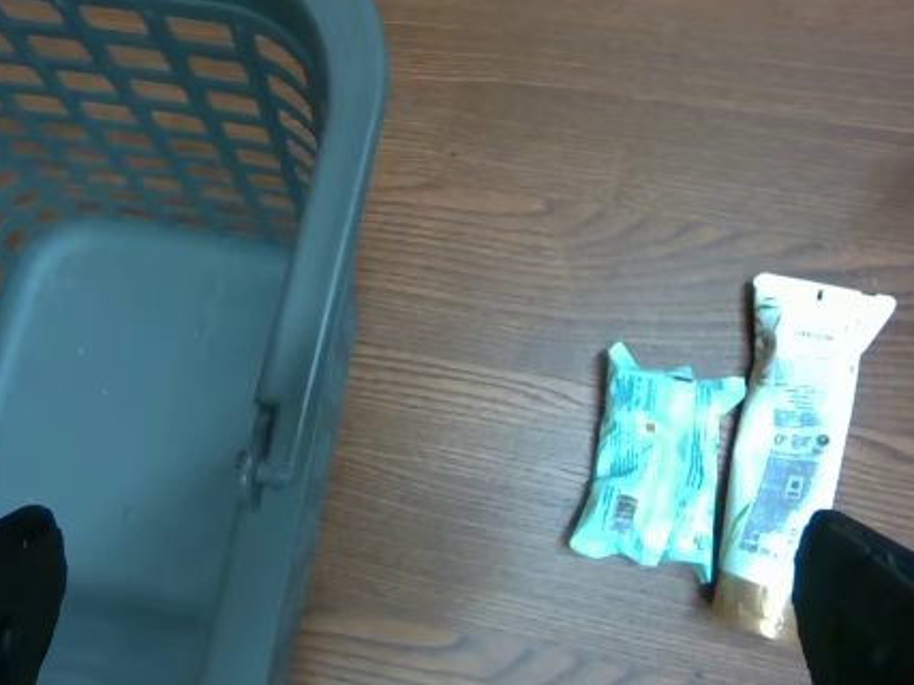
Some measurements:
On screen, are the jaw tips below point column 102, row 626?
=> No.
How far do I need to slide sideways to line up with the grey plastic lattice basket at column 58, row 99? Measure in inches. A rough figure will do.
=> 7 inches to the left to line up with the grey plastic lattice basket at column 58, row 99.
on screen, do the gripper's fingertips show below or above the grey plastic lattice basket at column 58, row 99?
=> The gripper's fingertips appear below the grey plastic lattice basket at column 58, row 99 in the picture.
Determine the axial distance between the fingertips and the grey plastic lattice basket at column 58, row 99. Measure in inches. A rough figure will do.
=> Around 10 inches to go.
